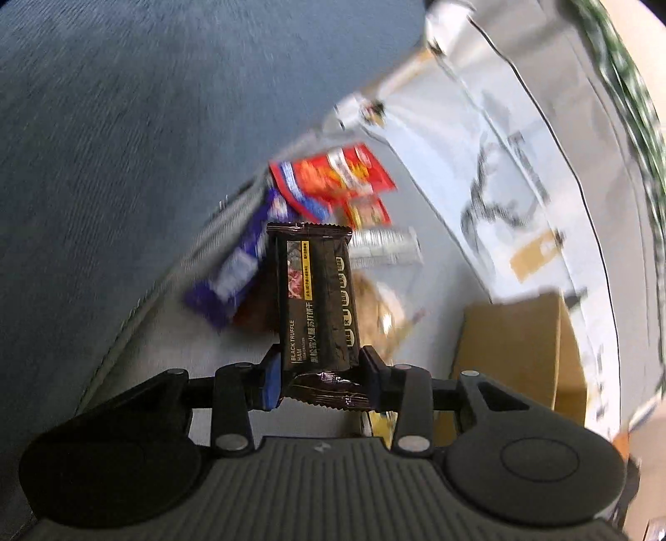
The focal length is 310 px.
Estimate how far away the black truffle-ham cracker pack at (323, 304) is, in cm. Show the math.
Actual span ≈ 3.5 cm
Edge pixels: (279, 309), (353, 302)
Apparent span = √((353 − 279)² + (309 − 302)²) = 74 px
Depth = focal length × actual span / apparent span = 310 × 3.5 / 74 = 14.7 cm
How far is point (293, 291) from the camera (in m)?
0.14
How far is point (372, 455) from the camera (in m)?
0.06
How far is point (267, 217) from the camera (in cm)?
22.2
